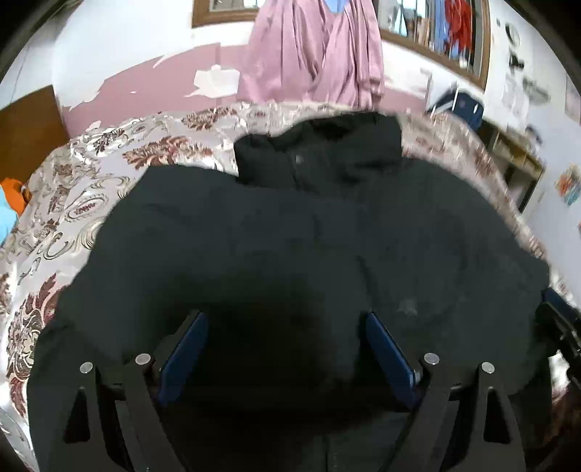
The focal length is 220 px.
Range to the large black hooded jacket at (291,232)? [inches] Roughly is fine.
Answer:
6
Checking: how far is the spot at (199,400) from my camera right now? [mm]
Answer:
90
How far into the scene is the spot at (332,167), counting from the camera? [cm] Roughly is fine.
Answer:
26
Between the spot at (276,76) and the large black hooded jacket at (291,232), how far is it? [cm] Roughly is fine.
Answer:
95
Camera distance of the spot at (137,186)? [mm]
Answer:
201
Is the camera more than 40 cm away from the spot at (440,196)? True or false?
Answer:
False.
